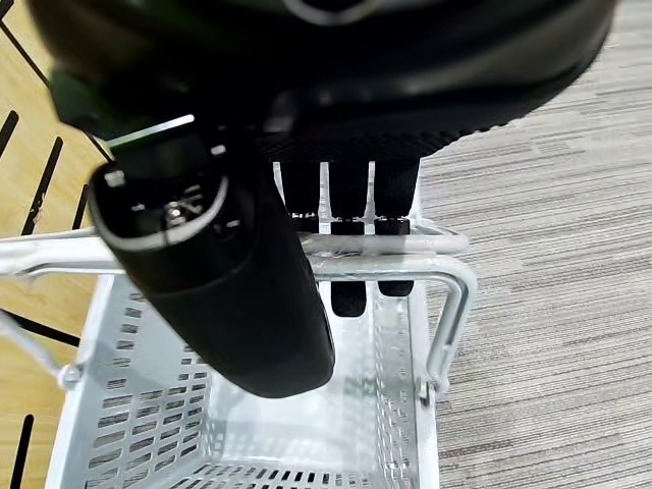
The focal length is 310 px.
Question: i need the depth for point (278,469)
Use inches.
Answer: 13.4 in

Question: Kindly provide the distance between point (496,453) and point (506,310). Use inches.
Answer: 10.5 in

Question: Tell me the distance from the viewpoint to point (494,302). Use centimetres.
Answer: 65.1 cm

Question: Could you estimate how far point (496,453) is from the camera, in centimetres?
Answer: 52.4 cm

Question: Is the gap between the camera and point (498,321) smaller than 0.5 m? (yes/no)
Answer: no

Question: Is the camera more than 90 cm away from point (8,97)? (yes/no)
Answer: no

